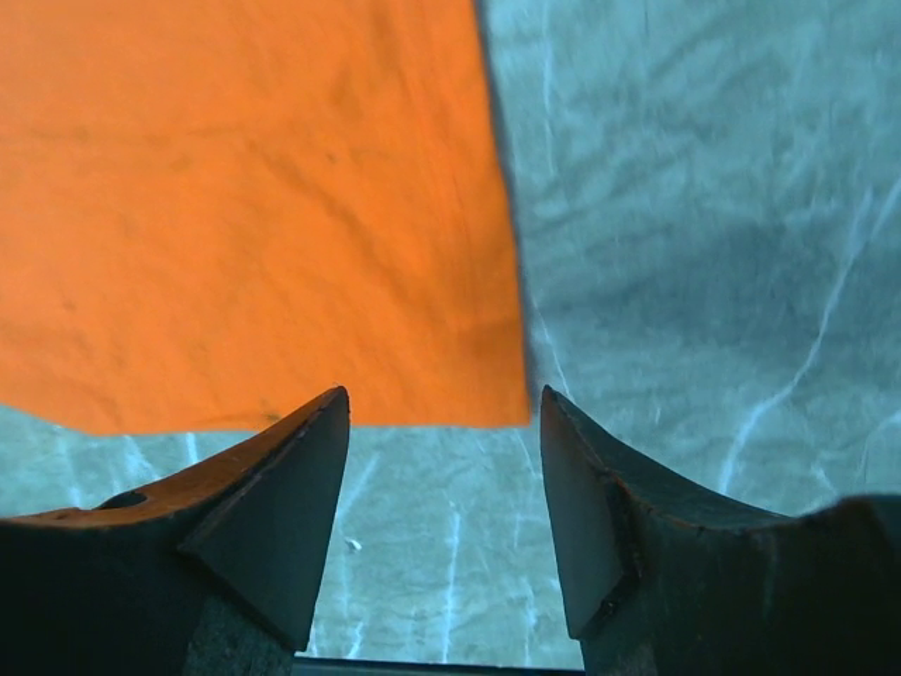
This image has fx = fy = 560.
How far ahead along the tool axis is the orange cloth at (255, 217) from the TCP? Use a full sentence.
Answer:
Along where the gripper points, the separation between its tips and the orange cloth is 0.071 m.
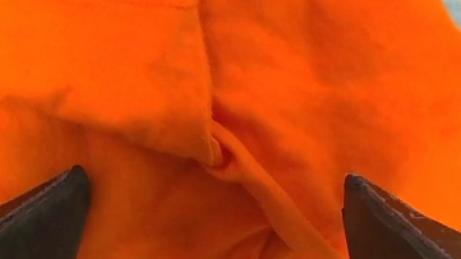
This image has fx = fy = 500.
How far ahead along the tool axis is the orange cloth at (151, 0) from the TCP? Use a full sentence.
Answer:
Along where the gripper points, the separation between its tips and the orange cloth is 0.038 m.
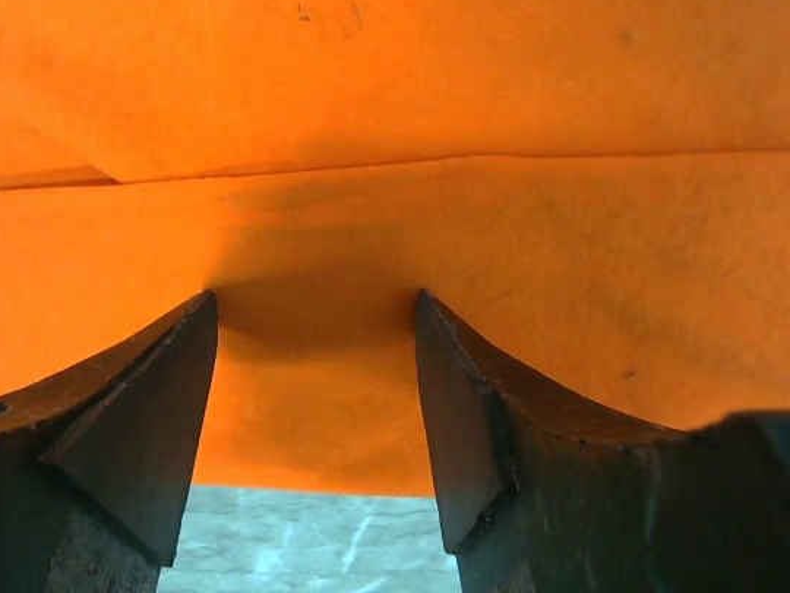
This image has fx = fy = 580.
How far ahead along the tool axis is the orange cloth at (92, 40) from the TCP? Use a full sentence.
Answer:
Along where the gripper points, the separation between its tips and the orange cloth at (92, 40) is 0.038 m.
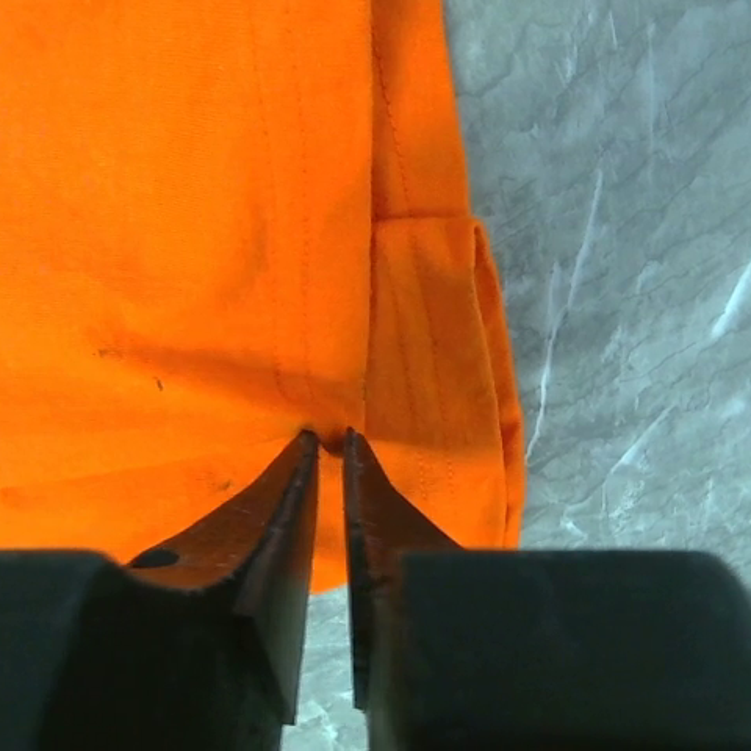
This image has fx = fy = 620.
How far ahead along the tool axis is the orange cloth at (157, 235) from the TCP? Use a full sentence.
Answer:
Along where the gripper points, the separation between its tips and the orange cloth is 0.022 m.
